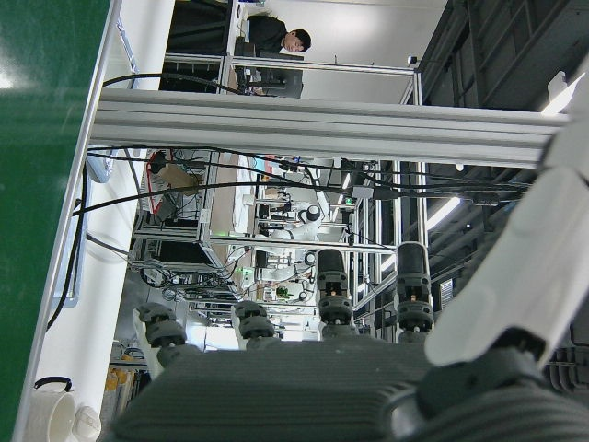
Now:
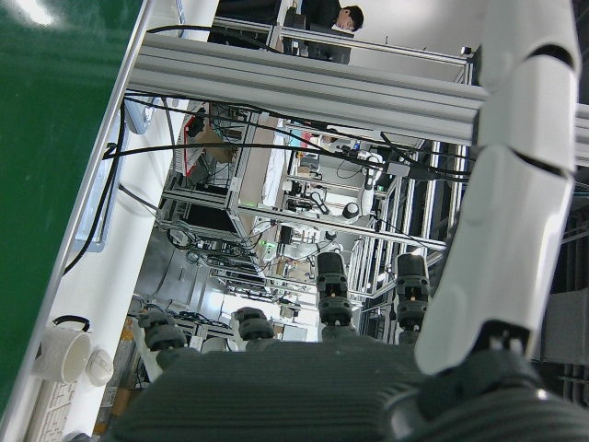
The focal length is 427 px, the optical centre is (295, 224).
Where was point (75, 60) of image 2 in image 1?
[34, 134]
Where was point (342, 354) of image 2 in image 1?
on the gripper
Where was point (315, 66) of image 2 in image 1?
[271, 103]
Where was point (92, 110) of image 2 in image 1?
[56, 179]
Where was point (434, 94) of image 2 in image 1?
[388, 118]
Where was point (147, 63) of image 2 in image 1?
[105, 117]
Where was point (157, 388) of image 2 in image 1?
on the gripper
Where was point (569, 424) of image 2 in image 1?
on the gripper
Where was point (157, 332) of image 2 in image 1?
on the gripper
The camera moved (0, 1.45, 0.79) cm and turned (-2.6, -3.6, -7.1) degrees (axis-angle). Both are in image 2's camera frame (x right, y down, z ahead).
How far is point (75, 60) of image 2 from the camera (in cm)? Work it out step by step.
In image 1: (34, 134)
Lens distortion: small
With the camera's turn undone = (34, 134) rotated by (2.6, 3.6, 7.1) degrees = (80, 88)
Parallax in y = 88 - 60 = 28 px
Pixels from centre = 88 - 224 = -136 px
Depth = (focal length · move down - pixels from centre · move ahead) / parallax = (427 · 1.45 - (-136) · 0.79) / 28 = (619.15 - (-107.44)) / 28 = 726.59 / 28 = 25.9 cm
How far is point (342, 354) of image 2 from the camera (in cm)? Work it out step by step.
In image 1: it moves with the camera, so can't triangulate
Depth ≈ 10.5 cm
